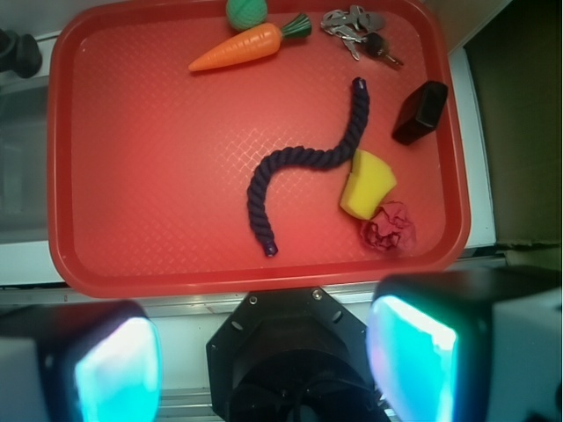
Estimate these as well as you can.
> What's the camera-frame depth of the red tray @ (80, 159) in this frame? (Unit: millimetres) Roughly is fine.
The red tray @ (80, 159) has a depth from the camera of 293 mm.
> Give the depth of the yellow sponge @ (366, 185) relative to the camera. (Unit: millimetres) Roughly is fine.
The yellow sponge @ (366, 185) is at a depth of 276 mm.
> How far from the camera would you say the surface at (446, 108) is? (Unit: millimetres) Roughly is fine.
The camera sees the surface at (446, 108) at a depth of 289 mm.
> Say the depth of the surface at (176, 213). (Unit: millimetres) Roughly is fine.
The distance from the camera to the surface at (176, 213) is 292 mm.
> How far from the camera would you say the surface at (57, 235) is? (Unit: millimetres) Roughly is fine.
The z-distance from the camera to the surface at (57, 235) is 271 mm.
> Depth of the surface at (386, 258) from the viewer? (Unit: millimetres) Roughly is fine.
The surface at (386, 258) is at a depth of 287 mm.
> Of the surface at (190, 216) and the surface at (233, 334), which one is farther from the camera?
Of the surface at (233, 334) and the surface at (190, 216), the camera is farther from the surface at (190, 216).
